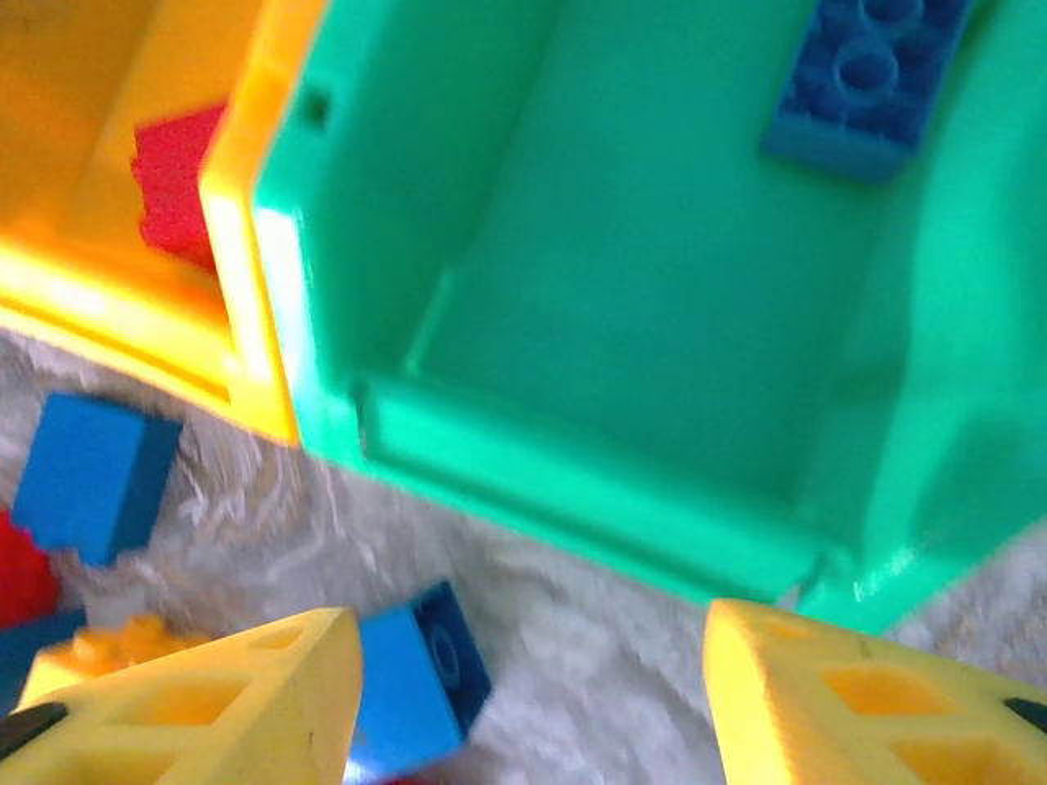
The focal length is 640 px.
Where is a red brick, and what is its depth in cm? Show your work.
Pixel: (170, 180)
Endpoints: (169, 253), (179, 116)
Apparent size = √((179 − 169)² + (253 − 116)²) = 137 px
Physical size ≈ 3.3 cm
Depth = focal length × physical size / apparent size = 640 × 3.3 / 137 = 15.4 cm
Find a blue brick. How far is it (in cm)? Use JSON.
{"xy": [859, 74], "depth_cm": 14.2}
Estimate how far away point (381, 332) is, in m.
0.14
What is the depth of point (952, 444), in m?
0.10
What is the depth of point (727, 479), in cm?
15.6
